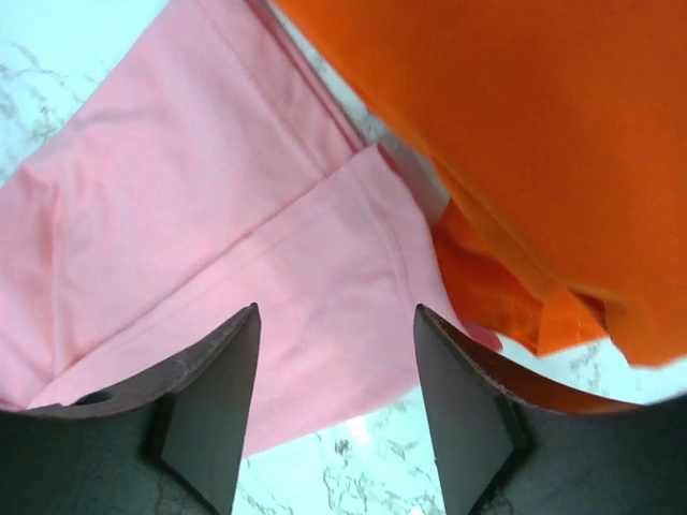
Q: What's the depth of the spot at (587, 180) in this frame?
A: roughly 10.8 cm
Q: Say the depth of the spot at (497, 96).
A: roughly 11.0 cm
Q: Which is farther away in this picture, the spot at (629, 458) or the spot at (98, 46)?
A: the spot at (98, 46)
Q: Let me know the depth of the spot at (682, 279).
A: roughly 10.4 cm
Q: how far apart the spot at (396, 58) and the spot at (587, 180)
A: roughly 6.2 cm
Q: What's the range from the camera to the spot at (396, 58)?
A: roughly 12.0 cm
